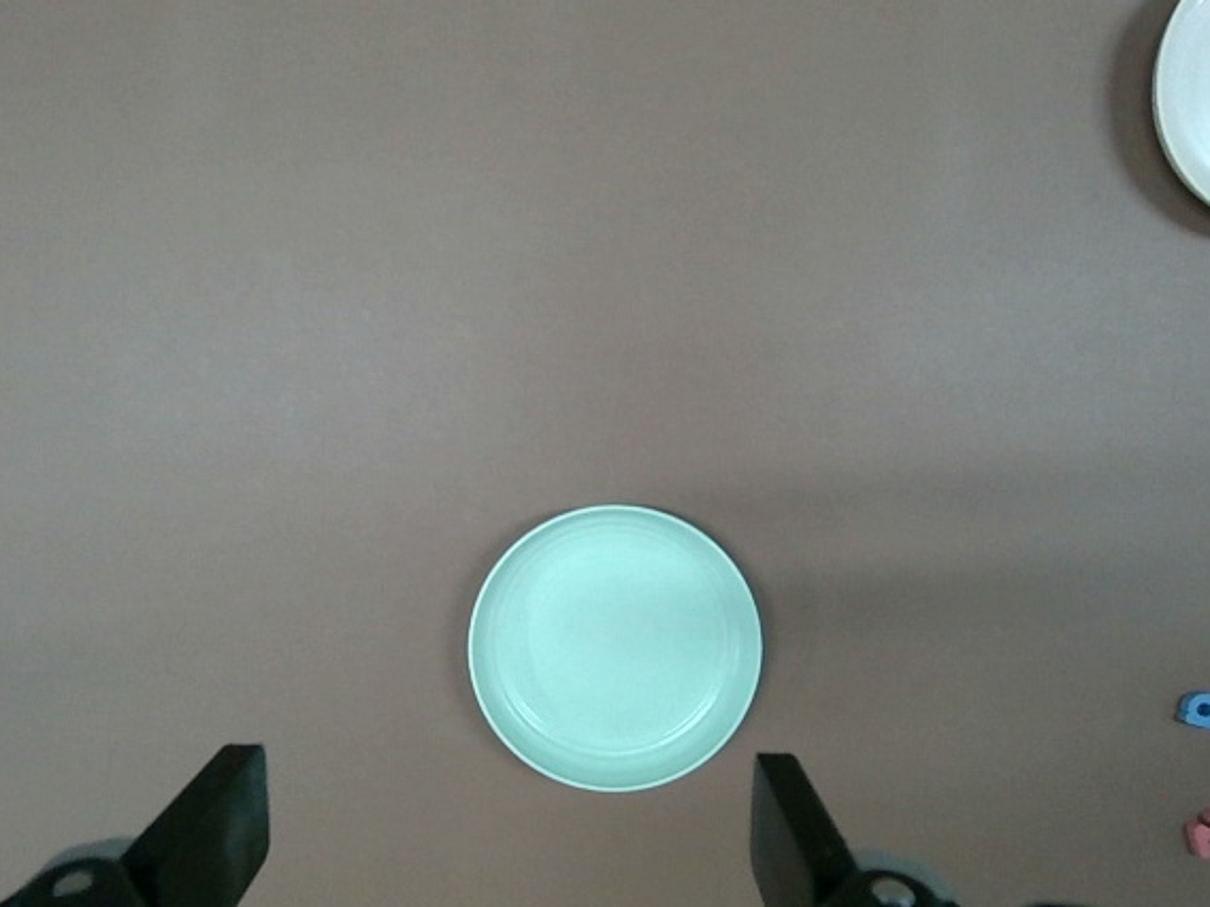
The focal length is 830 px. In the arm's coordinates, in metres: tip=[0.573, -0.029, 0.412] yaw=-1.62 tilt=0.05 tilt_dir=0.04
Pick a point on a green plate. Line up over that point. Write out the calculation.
Green plate: pixel (614, 648)
Going straight down, the gripper lands at: (551, 547)
Offset right in the image ≈ 0.043 m
Offset up in the image ≈ -0.073 m
Image right, in the arm's axes = (cos(yaw), sin(yaw)) = (cos(-1.62), sin(-1.62)) = (-0.049, -0.999)
Image up, in the arm's axes = (-sin(yaw), cos(yaw)) = (0.999, -0.049)
Move = offset right × image right + offset up × image up = 0.043 × (-0.049, -0.999) + (-0.073) × (0.999, -0.049) = (-0.075, -0.039) m
Target = tip + move = (0.573, -0.029) + (-0.075, -0.039) = (0.498, -0.068) m
Distance to move = √((-0.075)² + (-0.039)²) = 0.085 m
Lined up already (within 0.02 m)? 0.085 ≥ 0.02, so no
